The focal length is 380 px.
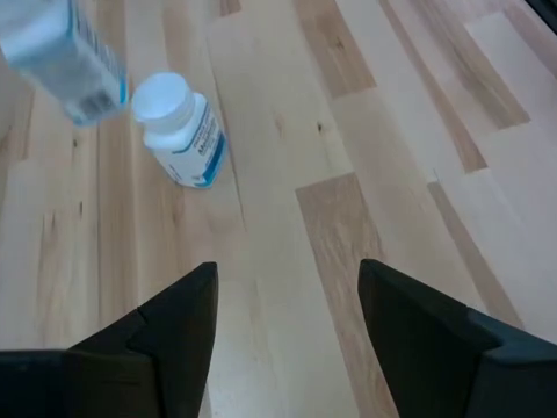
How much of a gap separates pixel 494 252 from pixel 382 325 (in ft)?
0.62

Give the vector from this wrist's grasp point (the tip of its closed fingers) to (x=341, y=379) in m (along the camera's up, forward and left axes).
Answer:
(-0.081, 0.115, -0.035)

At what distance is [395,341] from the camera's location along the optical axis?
8.5 centimetres

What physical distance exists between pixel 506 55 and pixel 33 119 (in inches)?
17.39

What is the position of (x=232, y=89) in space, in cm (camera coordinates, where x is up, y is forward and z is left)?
(10.9, 34.3, 4.3)

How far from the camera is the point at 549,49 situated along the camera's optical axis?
30.5cm

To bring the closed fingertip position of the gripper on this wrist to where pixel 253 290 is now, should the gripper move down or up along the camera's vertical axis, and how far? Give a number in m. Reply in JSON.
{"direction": "down", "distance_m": 0.036}

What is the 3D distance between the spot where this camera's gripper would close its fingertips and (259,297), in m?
0.15

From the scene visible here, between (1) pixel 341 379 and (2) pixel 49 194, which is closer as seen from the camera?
(1) pixel 341 379

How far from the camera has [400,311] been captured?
0.270ft

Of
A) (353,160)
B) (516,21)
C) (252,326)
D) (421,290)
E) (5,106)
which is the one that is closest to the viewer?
(421,290)

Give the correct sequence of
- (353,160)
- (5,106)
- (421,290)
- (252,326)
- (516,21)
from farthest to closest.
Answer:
1. (5,106)
2. (516,21)
3. (353,160)
4. (252,326)
5. (421,290)

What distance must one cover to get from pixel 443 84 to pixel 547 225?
0.430 feet

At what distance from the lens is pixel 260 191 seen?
291 mm

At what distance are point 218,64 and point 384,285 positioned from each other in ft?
1.06

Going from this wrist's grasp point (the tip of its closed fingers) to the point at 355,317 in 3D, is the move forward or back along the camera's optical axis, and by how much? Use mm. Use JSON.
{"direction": "forward", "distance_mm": 129}

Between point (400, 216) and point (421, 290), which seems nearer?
point (421, 290)

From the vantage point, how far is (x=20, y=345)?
10.43 inches

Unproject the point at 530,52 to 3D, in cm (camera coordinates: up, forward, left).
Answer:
(12.2, 30.7, -19.7)

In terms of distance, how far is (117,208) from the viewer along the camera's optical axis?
1.003ft

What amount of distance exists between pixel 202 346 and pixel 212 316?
11 millimetres

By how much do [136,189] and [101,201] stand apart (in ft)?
0.11

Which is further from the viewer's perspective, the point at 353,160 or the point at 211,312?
the point at 353,160

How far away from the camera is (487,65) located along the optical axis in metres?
0.31

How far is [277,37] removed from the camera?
36.3 cm

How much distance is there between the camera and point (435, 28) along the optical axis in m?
0.34

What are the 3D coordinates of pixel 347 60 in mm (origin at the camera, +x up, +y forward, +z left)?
(130, 335, -60)
